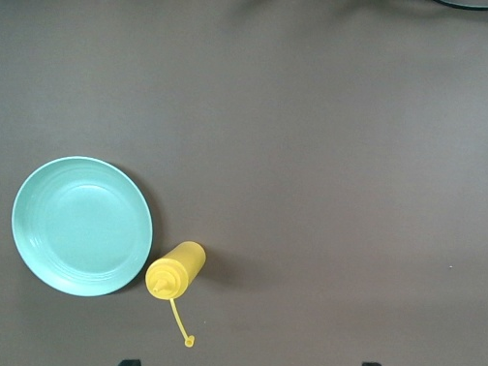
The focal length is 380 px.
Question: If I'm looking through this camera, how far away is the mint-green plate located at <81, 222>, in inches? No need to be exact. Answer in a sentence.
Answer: Measured from the camera, the mint-green plate located at <81, 222> is 22 in away.

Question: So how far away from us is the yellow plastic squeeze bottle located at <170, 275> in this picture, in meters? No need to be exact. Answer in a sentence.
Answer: The estimated depth of the yellow plastic squeeze bottle located at <170, 275> from the camera is 0.41 m.

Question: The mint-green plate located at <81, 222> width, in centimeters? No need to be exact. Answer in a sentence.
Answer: The mint-green plate located at <81, 222> measures 20 cm across.

